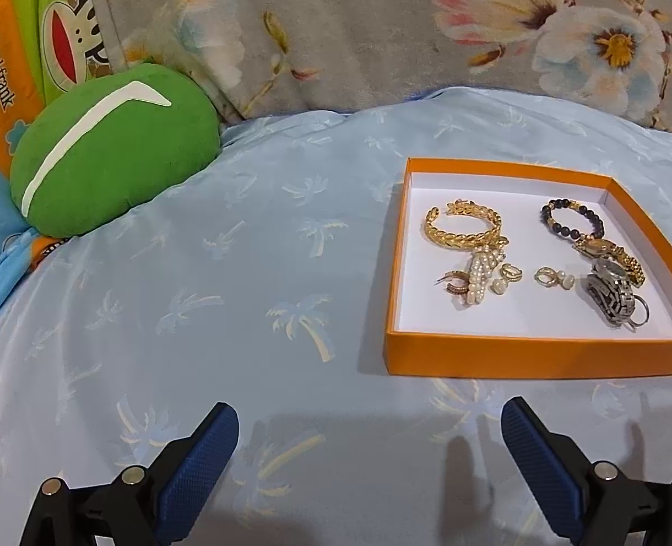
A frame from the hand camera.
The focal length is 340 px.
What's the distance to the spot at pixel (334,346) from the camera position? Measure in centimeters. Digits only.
17.8
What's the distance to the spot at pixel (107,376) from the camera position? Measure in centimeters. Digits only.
17.9
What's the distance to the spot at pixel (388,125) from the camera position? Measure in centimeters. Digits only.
40.0
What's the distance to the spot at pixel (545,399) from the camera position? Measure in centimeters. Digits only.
13.0
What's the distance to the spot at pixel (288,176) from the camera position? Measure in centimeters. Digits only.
35.2
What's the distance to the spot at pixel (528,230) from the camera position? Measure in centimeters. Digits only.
23.4
